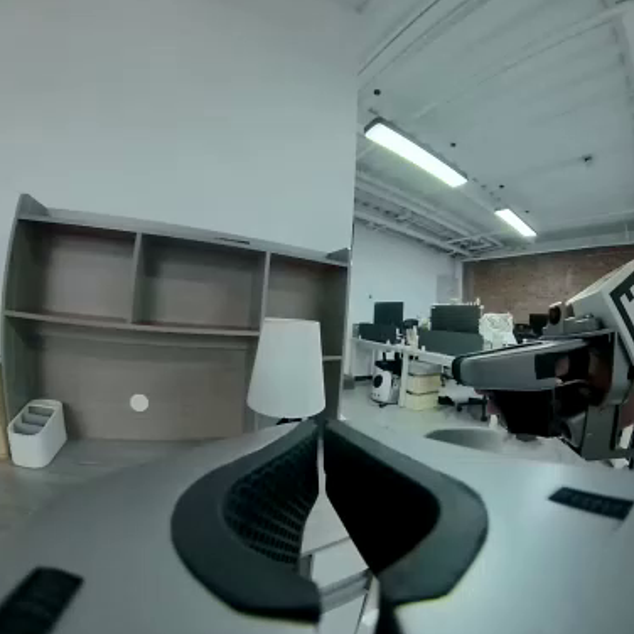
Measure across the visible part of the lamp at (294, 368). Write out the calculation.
True size ~ 13.2 cm
Opposite edges: (253, 368), (322, 368)
Apparent size = 322 - 253 = 69 px
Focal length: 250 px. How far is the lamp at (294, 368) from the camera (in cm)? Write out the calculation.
Distance from the camera = focal length * true size / apparent size = 250 * 13.2 / 69 = 47.8 cm
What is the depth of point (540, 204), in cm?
359.1
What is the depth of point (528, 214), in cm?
409.1
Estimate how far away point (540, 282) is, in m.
4.932
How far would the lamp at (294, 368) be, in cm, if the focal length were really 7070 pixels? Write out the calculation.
Distance from the camera = focal length * true size / apparent size = 7070 * 13.2 / 69 = 1352.5 cm
